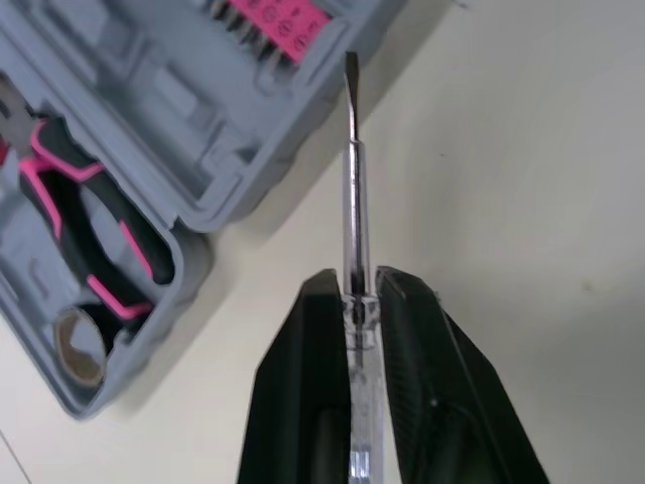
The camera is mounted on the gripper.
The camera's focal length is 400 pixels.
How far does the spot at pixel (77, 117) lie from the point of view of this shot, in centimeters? 17.2 cm
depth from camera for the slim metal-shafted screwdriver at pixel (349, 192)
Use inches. 4.1 in
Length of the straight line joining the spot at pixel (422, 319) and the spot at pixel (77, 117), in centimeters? 17.4 cm
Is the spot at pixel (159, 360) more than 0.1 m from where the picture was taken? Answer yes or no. Yes
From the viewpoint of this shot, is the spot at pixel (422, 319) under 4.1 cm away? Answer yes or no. No
